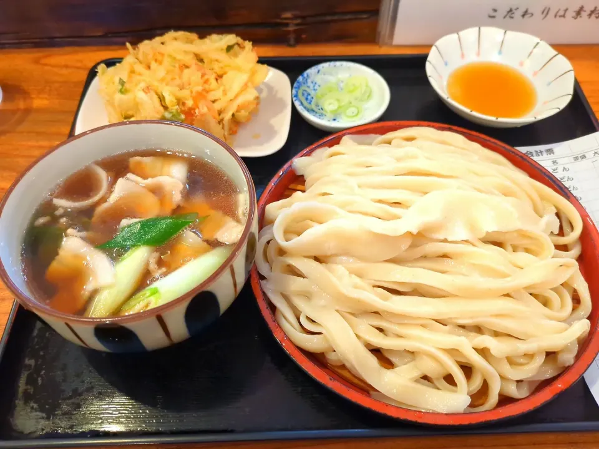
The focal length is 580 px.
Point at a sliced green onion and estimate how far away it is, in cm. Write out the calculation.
Position in the image: (178, 282)
Edges: (120, 314), (231, 249)
Span in the image = √((231 − 120)² + (314 − 249)²) = 129 px
Physical span ≈ 6.5 cm
Depth = focal length × physical span ÷ span in the image = 580 × 6.5 ÷ 129 = 29.2 cm
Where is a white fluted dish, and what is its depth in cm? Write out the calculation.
Position in the image: (508, 54)
Edges: (429, 53), (574, 84)
Span in the image = √((574 − 429)² + (84 − 53)²) = 148 px
Physical span ≈ 12.3 cm
Depth = focal length × physical span ÷ span in the image = 580 × 12.3 ÷ 148 = 48.2 cm
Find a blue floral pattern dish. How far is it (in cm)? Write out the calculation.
Position in the image: (337, 76)
Edges: (291, 93), (390, 95)
Span in the image = √((390 − 291)² + (95 − 93)²) = 99 px
Physical span ≈ 8.2 cm
Depth = focal length × physical span ÷ span in the image = 580 × 8.2 ÷ 99 = 48.0 cm
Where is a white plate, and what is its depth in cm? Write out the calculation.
Position in the image: (247, 135)
Edges: (78, 114), (290, 118)
Span in the image = √((290 − 78)² + (118 − 114)²) = 212 px
Physical span ≈ 16.9 cm
Depth = focal length × physical span ÷ span in the image = 580 × 16.9 ÷ 212 = 46.2 cm
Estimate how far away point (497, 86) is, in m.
0.480
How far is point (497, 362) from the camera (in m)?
0.320
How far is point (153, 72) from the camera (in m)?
0.437
